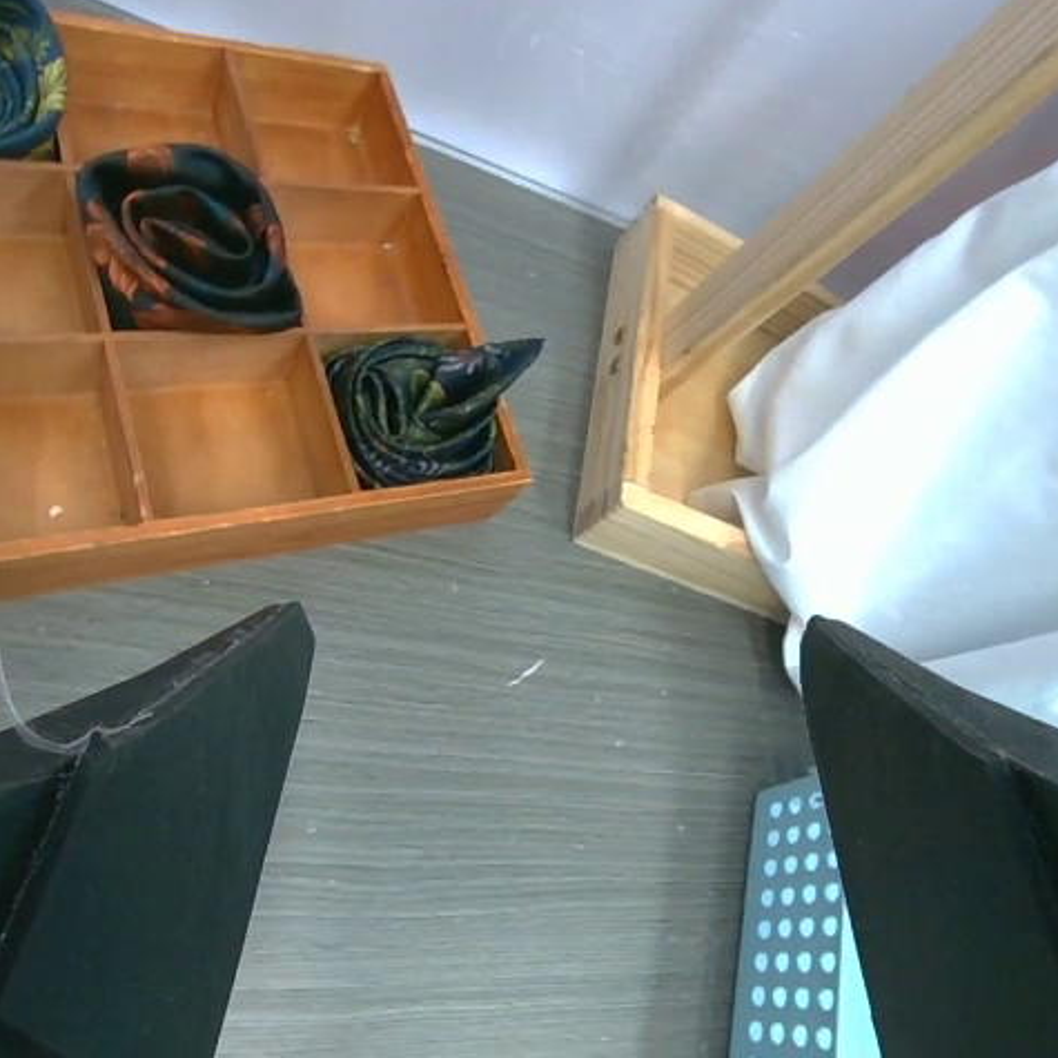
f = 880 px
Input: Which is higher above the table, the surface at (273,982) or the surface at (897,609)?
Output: The surface at (897,609) is higher.
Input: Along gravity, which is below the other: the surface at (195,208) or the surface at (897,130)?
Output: The surface at (195,208) is lower.
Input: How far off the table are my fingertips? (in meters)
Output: The tips are 0.260 m up.
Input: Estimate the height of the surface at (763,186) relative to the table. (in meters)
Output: It's 0.056 m up.
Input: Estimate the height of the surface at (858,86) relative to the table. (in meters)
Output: Its height is 0.147 m.
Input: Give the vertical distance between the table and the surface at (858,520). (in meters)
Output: Its height is 0.091 m.
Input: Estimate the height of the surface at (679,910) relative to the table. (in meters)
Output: It's 0.000 m up.
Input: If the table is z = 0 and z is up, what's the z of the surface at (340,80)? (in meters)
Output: Its height is 0.037 m.
